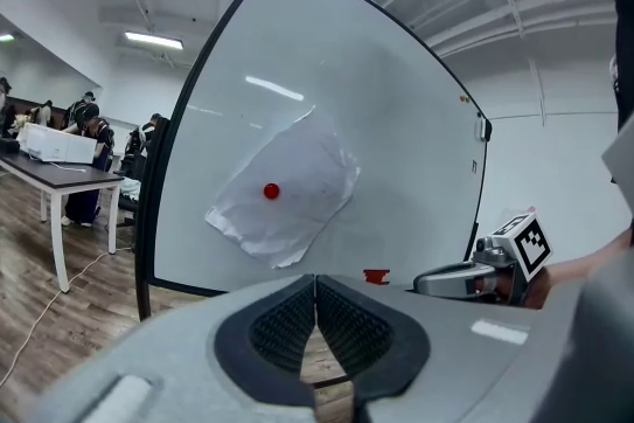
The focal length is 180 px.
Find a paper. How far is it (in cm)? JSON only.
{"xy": [287, 189], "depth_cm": 35.4}
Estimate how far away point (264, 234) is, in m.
0.339
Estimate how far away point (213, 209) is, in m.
0.301
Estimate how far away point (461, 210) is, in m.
0.639
